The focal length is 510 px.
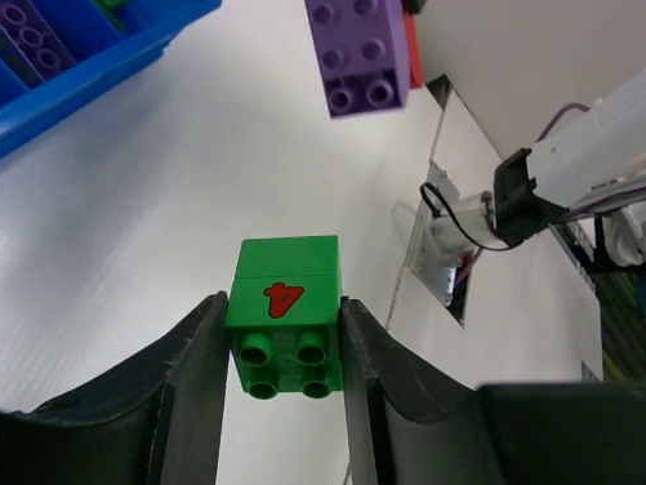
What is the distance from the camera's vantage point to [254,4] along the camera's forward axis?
54.2cm

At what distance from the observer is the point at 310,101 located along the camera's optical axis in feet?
1.852

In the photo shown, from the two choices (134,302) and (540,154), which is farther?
(540,154)

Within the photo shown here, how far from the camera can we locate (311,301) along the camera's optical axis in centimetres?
14.0

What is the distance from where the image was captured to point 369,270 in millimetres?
554

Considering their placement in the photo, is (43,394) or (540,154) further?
(540,154)

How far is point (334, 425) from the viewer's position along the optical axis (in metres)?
0.452

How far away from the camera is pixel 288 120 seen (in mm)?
526

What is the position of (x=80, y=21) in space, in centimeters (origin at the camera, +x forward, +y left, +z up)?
(32.8, 16.0, 14.6)

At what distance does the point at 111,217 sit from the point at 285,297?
25.5cm

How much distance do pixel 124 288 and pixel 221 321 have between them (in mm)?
241

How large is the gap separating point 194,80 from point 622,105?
38.9 cm

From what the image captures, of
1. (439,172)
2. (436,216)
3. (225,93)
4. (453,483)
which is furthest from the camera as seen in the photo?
(439,172)

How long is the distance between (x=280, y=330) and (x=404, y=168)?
1.861 feet

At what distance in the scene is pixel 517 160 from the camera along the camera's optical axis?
22.77 inches

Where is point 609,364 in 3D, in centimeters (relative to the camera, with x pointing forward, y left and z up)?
(333.9, -187.7, -80.0)

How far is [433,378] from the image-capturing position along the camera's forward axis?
0.086m

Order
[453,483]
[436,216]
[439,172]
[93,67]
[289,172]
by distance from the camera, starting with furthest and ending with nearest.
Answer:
[439,172] → [436,216] → [289,172] → [93,67] → [453,483]

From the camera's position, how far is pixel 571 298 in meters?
1.011

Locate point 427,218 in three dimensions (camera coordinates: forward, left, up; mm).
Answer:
(673, -138, 31)

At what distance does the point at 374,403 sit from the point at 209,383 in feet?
0.161

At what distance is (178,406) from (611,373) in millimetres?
3827

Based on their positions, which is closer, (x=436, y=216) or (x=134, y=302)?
(x=134, y=302)
